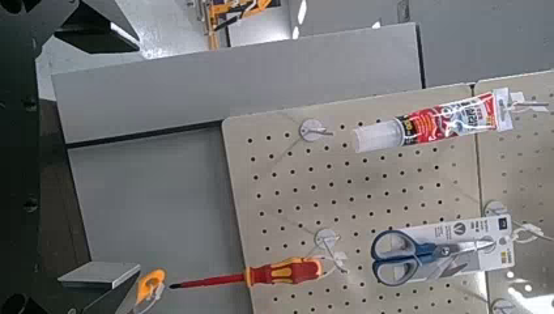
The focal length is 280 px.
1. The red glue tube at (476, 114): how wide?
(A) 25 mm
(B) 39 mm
(B)
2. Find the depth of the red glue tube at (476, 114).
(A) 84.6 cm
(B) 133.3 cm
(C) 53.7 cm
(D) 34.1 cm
(D)
